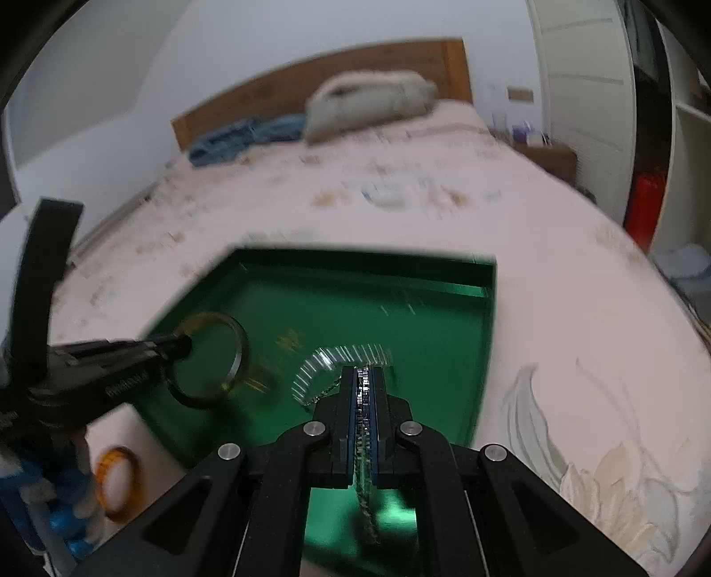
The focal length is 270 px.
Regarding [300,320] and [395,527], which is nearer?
[395,527]

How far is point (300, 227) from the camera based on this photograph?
0.38 meters

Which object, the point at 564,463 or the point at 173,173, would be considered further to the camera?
the point at 173,173

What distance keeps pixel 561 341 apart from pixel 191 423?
11.10 inches

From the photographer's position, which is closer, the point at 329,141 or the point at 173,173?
the point at 329,141

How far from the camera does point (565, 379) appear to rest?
0.13m

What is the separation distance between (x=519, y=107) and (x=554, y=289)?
1602 millimetres

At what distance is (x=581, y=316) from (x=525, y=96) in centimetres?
166.7

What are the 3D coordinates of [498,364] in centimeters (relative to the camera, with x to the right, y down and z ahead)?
(8.8, 4.0, 15.8)

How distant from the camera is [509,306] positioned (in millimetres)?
191

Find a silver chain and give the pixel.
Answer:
(337, 355)

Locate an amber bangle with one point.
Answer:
(118, 481)

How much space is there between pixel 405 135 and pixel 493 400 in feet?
3.13

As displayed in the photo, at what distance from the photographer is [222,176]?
1.03 meters

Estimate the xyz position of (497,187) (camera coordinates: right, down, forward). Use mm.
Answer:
(223, -188, 382)

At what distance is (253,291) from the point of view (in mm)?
282

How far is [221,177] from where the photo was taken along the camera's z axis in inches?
40.30

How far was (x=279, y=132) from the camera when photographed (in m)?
1.05

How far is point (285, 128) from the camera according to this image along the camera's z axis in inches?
41.13
